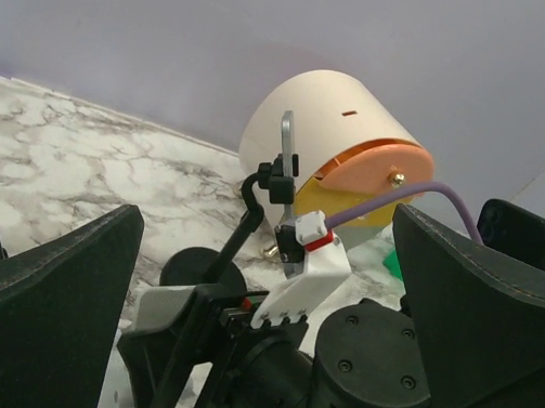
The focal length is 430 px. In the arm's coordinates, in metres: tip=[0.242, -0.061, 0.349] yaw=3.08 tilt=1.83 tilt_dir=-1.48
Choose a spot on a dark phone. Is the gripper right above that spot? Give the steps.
Dark phone: pixel (519, 234)
Where the gripper would land: below the picture
Error right in the picture ≈ 0.257 m
Error up in the picture ≈ 0.157 m
Picture right, in the arm's axes = (cos(yaw), sin(yaw)) = (cos(3.08), sin(3.08)) = (-0.998, 0.062)
Picture up, in the arm's axes = (-sin(yaw), cos(yaw)) = (-0.062, -0.998)
Move = error right × picture right + error up × picture up = 0.257 × (-0.998, 0.062) + 0.157 × (-0.062, -0.998) = (-0.266, -0.141) m
New position = tip + move = (0.242, -0.061) + (-0.266, -0.141) = (-0.024, -0.202) m
Distance to move = √((-0.266)² + (-0.141)²) = 0.301 m
Lined up (within 0.02 m)? 0.301 ≥ 0.02, so no
